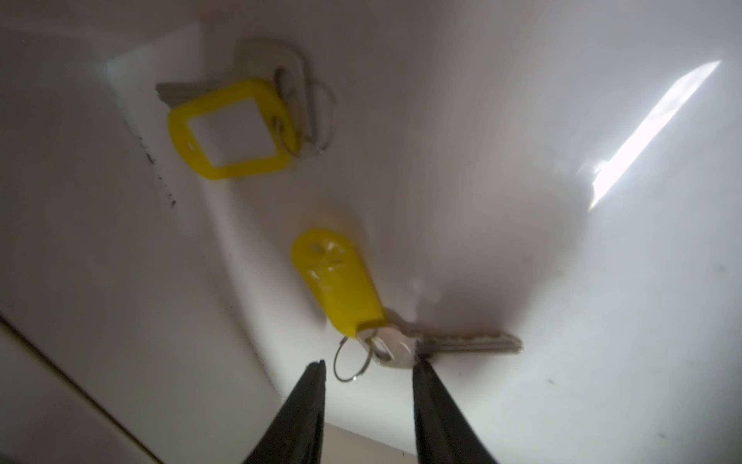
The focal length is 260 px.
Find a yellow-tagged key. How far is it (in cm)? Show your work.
Location: (328, 263)
Edges: (308, 231), (370, 327)
Apparent size = √((370 - 308)² + (327 - 231)²) = 114 px
True size ≈ 4.0 cm
Depth = focal length × true size / apparent size = 260 × 4.0 / 114 = 9.1 cm
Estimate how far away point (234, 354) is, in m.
0.129
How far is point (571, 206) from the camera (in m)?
0.055
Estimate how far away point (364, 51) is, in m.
0.054
